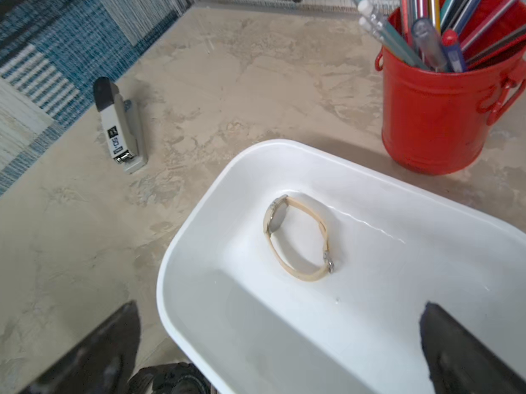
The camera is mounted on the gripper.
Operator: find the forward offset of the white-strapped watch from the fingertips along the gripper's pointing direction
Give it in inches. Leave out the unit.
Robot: 6.7
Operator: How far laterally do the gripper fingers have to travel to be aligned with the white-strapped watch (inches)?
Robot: 0.3 left
